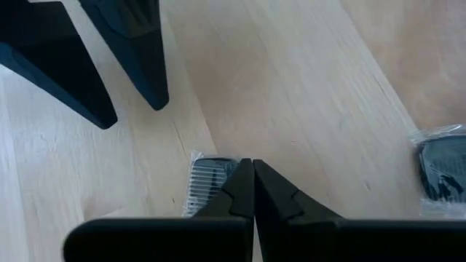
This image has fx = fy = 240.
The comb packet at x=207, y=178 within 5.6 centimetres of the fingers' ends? yep
